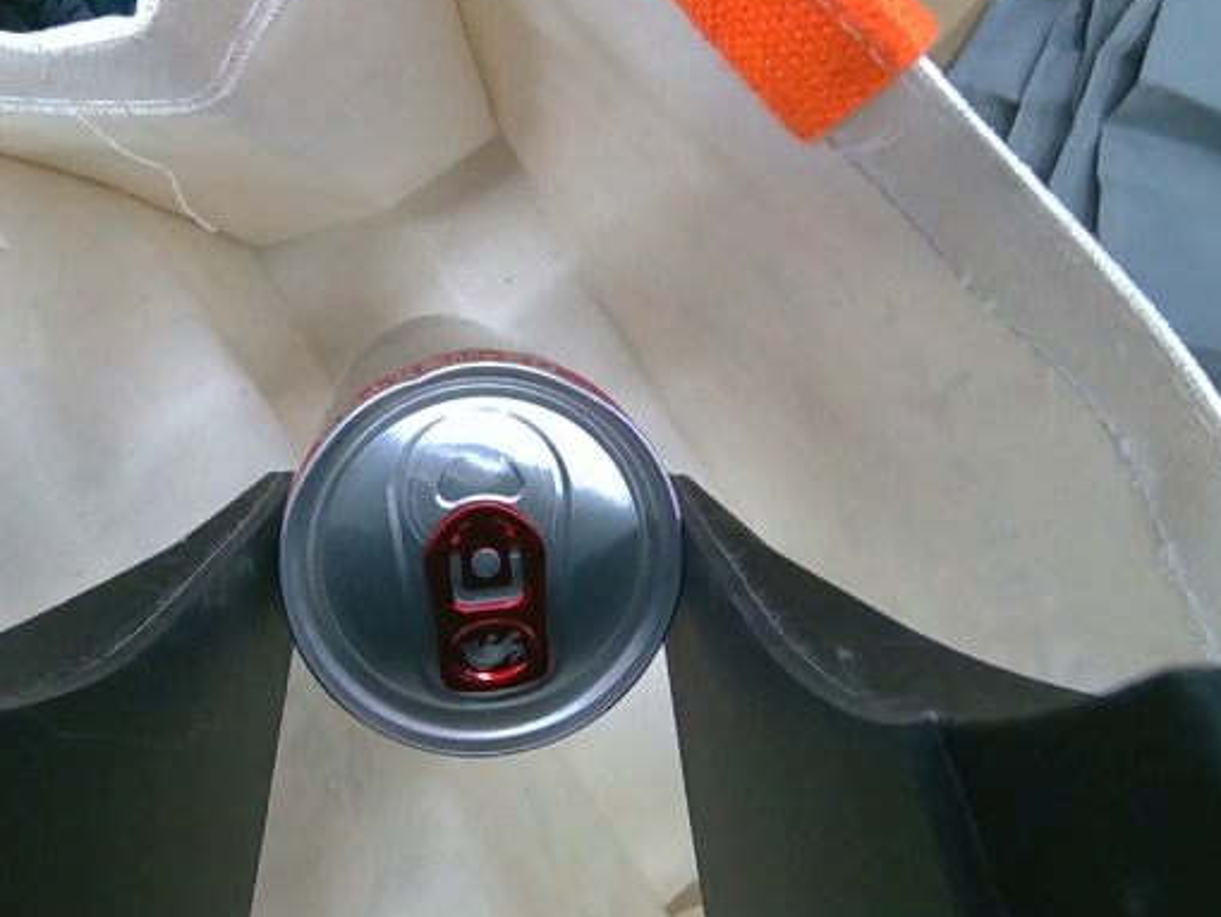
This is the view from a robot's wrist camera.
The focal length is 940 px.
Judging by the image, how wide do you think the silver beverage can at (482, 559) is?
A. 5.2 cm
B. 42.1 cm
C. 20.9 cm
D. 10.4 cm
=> A. 5.2 cm
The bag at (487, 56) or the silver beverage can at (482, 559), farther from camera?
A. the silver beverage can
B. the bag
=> B. the bag
